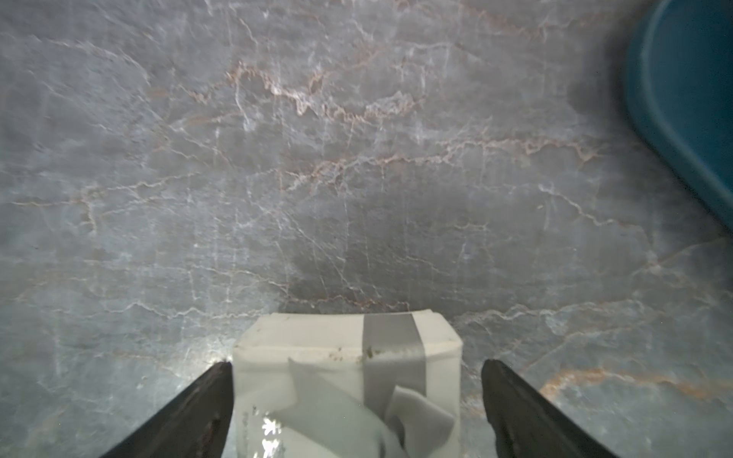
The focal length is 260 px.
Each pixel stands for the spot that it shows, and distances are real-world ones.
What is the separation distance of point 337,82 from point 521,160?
8.7 centimetres

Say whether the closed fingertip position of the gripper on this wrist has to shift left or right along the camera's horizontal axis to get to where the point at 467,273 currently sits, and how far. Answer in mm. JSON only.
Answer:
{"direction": "right", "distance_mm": 48}

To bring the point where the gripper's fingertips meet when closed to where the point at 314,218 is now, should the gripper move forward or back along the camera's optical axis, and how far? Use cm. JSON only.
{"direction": "forward", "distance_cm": 2.1}

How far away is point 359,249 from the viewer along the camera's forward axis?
11.6 centimetres

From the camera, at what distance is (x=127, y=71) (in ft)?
0.386

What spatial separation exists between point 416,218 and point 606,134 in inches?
3.45

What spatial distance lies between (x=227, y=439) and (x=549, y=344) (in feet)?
0.495

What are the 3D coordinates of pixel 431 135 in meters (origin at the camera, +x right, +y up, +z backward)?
(0.032, 0.038, -0.113)

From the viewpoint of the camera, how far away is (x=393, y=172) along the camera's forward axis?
114 mm

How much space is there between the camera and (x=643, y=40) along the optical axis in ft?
0.321

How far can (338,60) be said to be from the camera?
0.374ft

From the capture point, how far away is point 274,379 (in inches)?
3.07

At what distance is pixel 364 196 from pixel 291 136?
0.137 ft

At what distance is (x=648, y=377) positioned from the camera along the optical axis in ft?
0.366

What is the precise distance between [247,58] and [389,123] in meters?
0.070

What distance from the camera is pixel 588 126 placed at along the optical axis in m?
0.110

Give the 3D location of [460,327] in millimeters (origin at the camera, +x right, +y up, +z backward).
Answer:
(45, -41, -115)

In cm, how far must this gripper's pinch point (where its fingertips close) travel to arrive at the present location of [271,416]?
3.2

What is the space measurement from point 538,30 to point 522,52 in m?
0.011

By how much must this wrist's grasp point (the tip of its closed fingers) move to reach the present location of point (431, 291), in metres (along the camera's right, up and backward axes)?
(0.032, 0.024, -0.020)

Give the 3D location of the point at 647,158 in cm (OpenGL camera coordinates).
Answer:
(12.4, 2.8, -11.0)

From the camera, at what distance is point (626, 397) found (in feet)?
0.367
